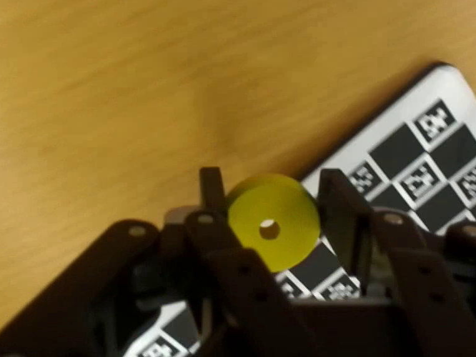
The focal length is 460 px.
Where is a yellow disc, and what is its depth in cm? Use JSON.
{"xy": [271, 251], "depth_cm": 15.9}
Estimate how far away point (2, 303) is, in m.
0.213
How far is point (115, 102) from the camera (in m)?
0.185
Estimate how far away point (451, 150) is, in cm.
20.1
